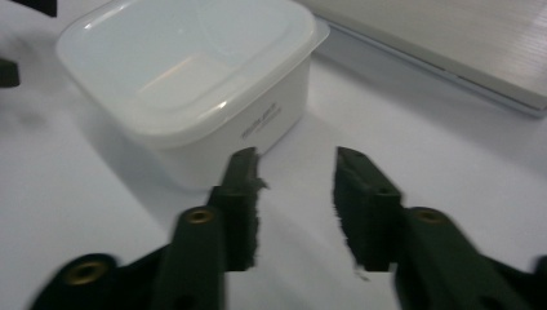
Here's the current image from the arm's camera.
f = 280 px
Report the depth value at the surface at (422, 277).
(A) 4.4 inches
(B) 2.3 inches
B
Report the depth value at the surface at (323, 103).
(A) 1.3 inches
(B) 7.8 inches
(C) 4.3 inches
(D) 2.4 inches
B
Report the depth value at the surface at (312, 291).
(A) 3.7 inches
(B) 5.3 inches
B
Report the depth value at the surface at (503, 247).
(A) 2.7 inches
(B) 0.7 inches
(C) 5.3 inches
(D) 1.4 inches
C
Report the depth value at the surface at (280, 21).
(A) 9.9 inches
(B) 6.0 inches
B
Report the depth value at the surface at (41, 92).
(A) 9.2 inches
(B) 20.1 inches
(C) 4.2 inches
A
